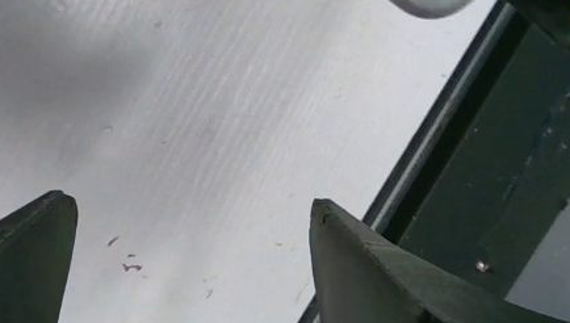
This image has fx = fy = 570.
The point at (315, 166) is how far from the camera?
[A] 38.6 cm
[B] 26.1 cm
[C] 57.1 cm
B
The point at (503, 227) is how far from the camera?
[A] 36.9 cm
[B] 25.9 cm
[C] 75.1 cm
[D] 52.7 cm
A
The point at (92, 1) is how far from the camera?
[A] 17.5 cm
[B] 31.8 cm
A
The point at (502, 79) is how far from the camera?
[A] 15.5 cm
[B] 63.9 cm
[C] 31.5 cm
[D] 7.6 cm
C
